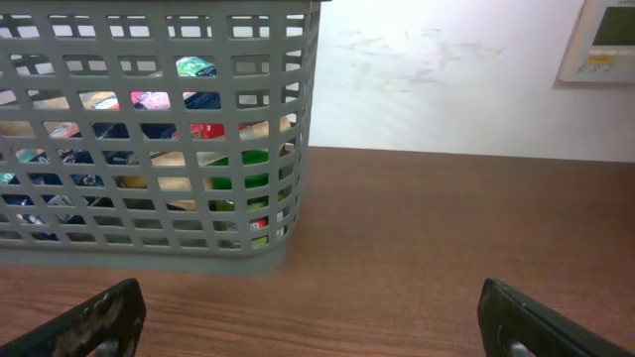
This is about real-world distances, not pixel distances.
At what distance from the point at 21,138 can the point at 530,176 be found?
645 millimetres

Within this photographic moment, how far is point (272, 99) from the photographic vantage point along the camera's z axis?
23.2 cm

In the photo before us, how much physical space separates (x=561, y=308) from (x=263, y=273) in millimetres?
286

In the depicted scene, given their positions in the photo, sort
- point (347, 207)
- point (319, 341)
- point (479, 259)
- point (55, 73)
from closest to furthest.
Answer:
point (55, 73) < point (319, 341) < point (479, 259) < point (347, 207)

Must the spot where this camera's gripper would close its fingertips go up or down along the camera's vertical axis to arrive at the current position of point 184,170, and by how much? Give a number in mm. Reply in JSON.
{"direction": "up", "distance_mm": 41}

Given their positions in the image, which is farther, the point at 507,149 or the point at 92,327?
the point at 507,149

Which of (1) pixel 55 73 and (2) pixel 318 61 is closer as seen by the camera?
(1) pixel 55 73

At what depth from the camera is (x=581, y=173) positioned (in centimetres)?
52.9

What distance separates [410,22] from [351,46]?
98 mm

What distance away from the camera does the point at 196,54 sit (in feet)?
0.671

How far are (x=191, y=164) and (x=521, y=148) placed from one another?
1.901 ft

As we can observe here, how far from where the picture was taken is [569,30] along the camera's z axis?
1.601 feet

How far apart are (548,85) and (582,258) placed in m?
0.312

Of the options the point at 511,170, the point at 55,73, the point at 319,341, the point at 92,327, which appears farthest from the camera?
the point at 511,170

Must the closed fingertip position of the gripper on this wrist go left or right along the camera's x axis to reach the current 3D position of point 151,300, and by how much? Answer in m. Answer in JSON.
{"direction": "left", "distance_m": 0.045}

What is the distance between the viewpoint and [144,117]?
0.758 feet

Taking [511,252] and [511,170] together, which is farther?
[511,170]

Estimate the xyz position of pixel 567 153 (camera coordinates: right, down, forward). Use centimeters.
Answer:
(45.7, -4.4, 57.7)

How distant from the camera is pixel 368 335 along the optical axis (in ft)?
0.899

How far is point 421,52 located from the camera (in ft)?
1.732

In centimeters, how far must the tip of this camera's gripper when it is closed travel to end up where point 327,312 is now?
22.0

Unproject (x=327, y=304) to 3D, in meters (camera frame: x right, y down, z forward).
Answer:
(0.012, 0.120, 0.301)

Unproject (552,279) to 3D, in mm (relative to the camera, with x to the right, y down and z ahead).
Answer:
(244, 104, 327)

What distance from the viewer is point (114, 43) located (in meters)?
0.201

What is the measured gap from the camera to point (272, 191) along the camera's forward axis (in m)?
0.278

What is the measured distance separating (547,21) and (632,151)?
291 mm

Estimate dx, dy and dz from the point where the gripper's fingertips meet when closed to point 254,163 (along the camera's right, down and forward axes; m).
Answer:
(-0.050, -0.047, 0.172)
